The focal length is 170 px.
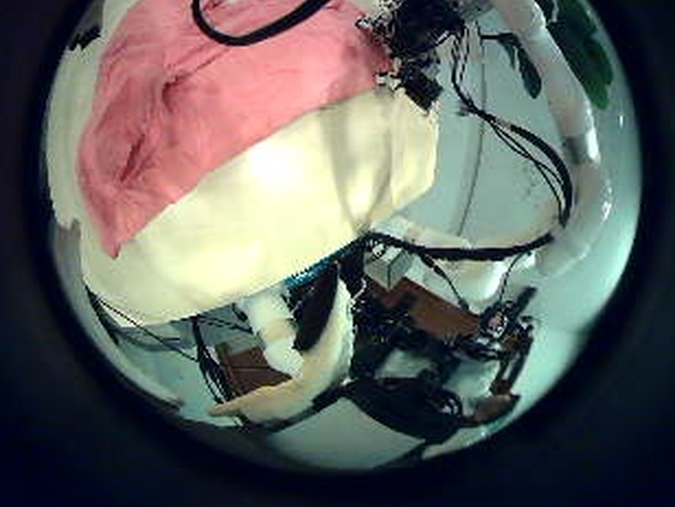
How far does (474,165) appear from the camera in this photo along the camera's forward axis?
0.782m

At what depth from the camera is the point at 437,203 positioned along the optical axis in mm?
1163

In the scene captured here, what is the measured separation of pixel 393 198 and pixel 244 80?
1.629 ft

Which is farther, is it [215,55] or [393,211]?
[393,211]

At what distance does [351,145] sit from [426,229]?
0.353 meters

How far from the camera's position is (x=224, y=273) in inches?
11.47

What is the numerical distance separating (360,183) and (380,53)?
324 mm

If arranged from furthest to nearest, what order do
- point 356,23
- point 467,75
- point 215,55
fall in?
point 467,75
point 356,23
point 215,55

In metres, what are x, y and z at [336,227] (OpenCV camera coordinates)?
(-0.003, -0.061, 0.401)

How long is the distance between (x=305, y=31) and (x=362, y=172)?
0.316 meters

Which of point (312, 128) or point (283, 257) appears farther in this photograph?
point (283, 257)

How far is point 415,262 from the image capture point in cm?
169.0

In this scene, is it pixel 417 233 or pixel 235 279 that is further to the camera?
pixel 417 233

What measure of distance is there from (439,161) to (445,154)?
2.82 inches

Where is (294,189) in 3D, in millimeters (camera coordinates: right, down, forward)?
(-78, -108, 277)

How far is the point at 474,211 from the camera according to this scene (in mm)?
985

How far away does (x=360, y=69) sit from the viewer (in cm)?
18.1

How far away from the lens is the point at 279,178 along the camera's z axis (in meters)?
0.248

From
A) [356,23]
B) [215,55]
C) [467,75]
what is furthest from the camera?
[467,75]

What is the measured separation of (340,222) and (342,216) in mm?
17

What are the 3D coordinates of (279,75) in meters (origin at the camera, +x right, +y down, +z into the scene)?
(-0.086, -0.223, 0.125)

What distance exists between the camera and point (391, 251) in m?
1.393

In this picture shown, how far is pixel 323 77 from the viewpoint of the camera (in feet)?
0.525
